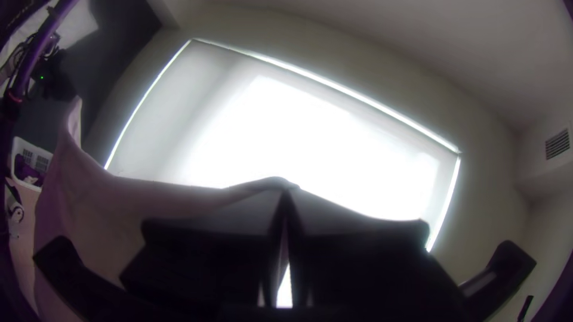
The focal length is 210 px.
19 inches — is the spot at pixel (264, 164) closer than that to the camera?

nope

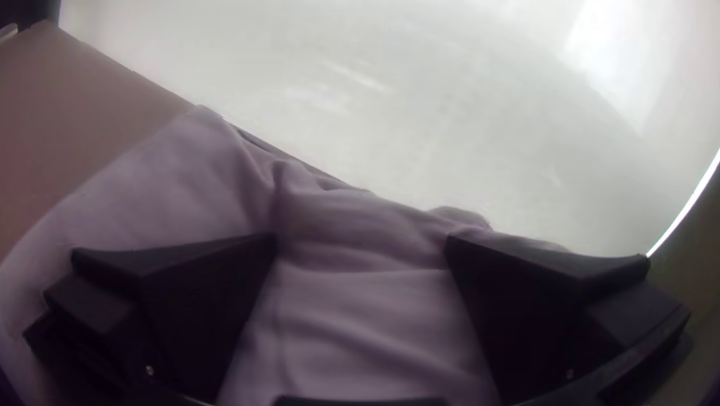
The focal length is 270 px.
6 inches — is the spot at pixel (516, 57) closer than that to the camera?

nope

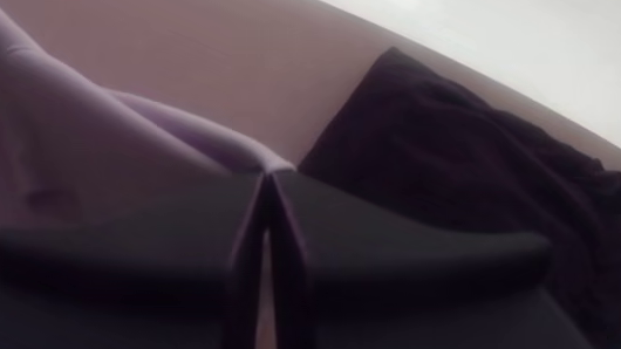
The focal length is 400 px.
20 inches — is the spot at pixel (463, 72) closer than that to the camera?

yep

